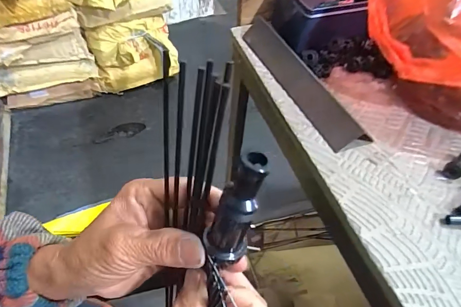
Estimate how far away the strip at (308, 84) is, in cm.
39.0
